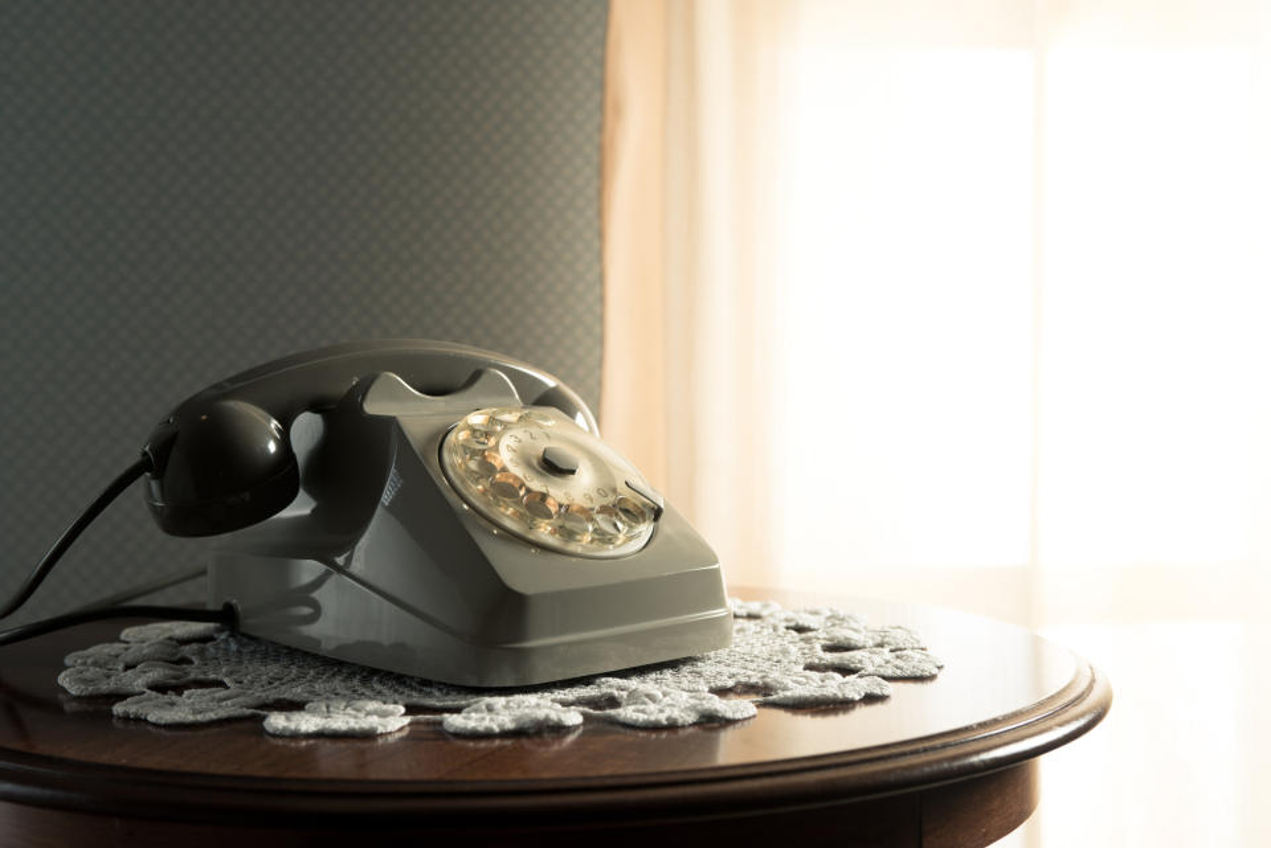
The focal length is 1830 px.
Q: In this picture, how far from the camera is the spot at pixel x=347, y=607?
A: 62.4cm from the camera.
